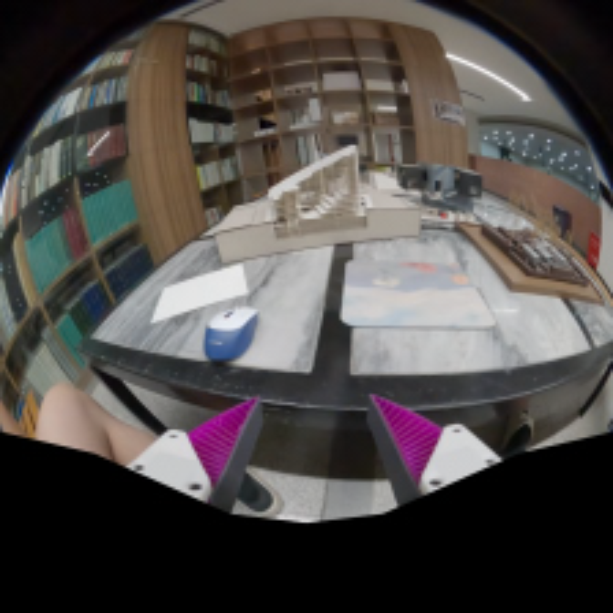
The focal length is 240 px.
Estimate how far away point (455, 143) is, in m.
2.003
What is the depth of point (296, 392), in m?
0.258
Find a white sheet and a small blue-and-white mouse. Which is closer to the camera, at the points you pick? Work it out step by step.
White sheet: pixel (203, 294), depth ≈ 46.3 cm
Small blue-and-white mouse: pixel (233, 329), depth ≈ 31.2 cm
Compare the depths: 31.2 < 46.3
Closer to the camera: small blue-and-white mouse
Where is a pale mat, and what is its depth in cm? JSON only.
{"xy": [417, 285], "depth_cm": 40.5}
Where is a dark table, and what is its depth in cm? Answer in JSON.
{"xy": [411, 351], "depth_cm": 28.4}
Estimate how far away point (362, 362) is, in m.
0.282
